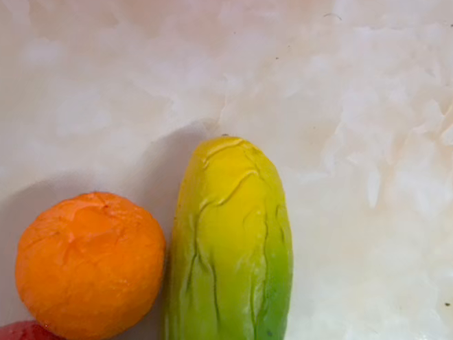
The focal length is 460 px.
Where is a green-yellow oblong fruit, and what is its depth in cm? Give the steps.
Pixel: (230, 319)
Edge pixels: (162, 324), (285, 334)
Size in pixels = √((285 − 162)² + (334 − 324)²) = 123 px
True size ≈ 4.3 cm
Distance = focal length × true size ÷ size in pixels = 460 × 4.3 ÷ 123 = 16.1 cm
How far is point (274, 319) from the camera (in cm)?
16.4
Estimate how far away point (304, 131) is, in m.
0.231
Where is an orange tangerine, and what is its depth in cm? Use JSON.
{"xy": [89, 266], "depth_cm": 14.9}
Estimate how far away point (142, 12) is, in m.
0.225
